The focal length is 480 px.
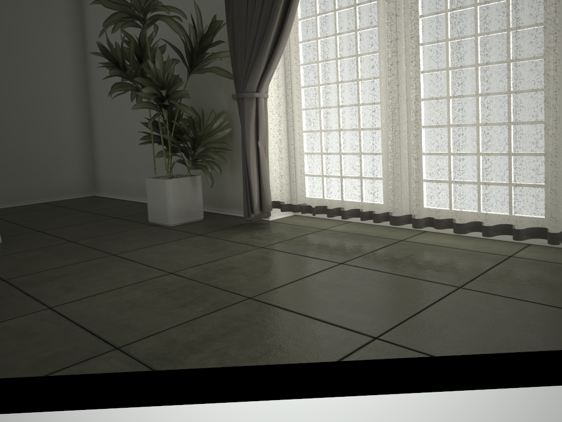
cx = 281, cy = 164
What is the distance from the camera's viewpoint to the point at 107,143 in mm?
5480

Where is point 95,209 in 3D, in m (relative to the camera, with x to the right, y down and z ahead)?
(-1.80, 0.42, 4.69)

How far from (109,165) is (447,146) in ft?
13.3

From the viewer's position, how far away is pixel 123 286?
224 cm

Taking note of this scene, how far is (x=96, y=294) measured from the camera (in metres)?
2.14

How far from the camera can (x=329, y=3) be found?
10.0 ft

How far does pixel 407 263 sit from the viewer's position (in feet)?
7.83

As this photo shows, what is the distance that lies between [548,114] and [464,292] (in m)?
0.97

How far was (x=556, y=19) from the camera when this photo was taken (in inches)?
84.4

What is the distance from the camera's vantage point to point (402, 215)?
281cm

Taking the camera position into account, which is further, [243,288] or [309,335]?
[243,288]

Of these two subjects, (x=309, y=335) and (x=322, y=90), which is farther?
(x=322, y=90)

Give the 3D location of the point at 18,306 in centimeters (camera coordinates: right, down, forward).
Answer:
(-110, 59, 204)

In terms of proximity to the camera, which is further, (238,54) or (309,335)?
(238,54)

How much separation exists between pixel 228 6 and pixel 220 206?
5.35 ft

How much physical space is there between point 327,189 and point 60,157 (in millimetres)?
3685

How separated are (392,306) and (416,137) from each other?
1.12 metres

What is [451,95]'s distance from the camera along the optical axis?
2.60 m

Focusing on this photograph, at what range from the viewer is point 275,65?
3.25 meters

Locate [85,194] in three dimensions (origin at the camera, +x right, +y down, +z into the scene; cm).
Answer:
(-231, 34, 572)

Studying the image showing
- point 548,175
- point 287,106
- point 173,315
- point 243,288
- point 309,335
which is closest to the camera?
point 309,335

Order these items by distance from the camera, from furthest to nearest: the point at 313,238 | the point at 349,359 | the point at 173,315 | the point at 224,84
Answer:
the point at 224,84, the point at 313,238, the point at 173,315, the point at 349,359

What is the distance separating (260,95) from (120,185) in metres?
2.70
